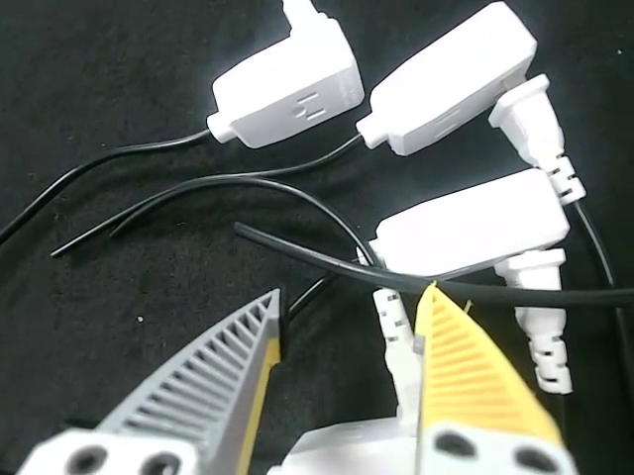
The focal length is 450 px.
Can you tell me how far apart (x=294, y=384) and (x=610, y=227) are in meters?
0.111

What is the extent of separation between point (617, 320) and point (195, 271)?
0.137 meters

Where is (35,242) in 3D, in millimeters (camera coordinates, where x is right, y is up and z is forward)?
(-111, -5, 186)

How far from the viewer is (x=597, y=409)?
12.9 cm

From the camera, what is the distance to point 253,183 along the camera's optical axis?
0.162 metres

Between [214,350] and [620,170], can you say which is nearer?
[214,350]

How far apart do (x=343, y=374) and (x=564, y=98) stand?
0.389ft

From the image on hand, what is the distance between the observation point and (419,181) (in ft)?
0.512

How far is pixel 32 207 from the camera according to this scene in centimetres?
18.7

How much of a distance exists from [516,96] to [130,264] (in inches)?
5.69

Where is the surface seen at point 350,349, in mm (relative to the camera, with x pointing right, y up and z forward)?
(14, -38, 147)

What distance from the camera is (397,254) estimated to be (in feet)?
0.407

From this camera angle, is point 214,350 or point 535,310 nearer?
point 214,350

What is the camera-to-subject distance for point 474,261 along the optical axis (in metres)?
0.120

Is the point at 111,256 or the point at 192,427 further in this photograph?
the point at 111,256

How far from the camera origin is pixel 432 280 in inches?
4.83

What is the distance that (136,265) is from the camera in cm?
17.2
